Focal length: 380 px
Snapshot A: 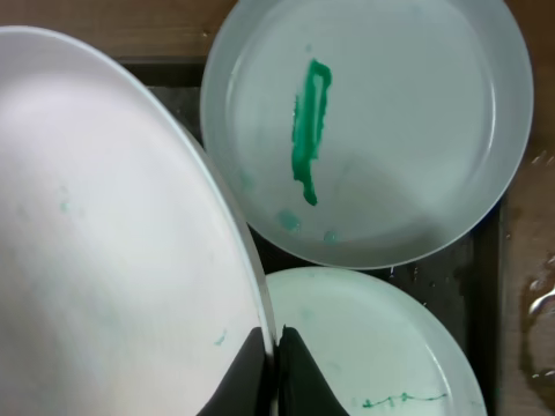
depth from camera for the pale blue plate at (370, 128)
23.5 cm

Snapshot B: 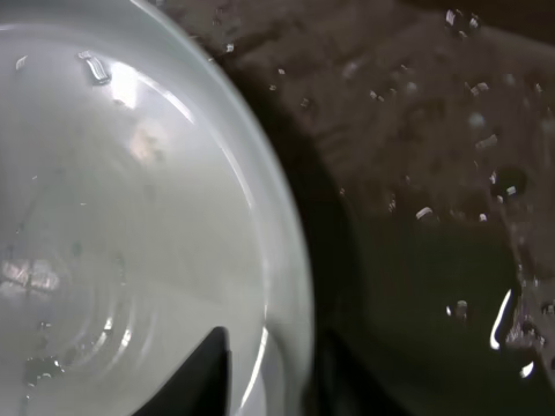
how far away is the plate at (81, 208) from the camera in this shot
12.0 cm

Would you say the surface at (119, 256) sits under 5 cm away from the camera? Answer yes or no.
no

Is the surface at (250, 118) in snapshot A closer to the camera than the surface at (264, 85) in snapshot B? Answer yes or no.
no

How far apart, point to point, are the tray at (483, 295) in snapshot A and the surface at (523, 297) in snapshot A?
2.5 cm

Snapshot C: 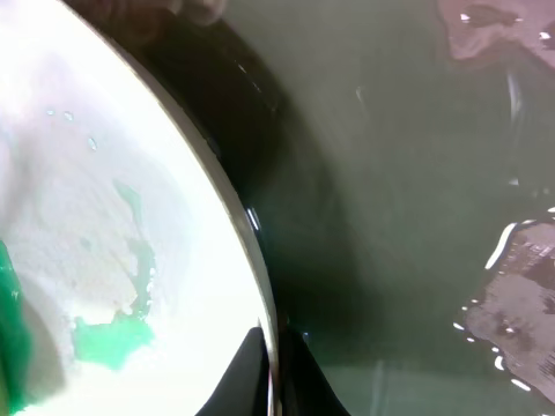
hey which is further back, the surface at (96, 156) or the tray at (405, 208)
the surface at (96, 156)

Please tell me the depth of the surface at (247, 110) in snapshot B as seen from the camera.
10.8 cm

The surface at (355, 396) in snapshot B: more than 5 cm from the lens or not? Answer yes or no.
yes

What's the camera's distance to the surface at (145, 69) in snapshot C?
8.7 cm

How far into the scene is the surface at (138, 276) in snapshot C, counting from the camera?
10.6 cm

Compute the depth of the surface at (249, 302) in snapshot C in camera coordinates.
9.4 cm

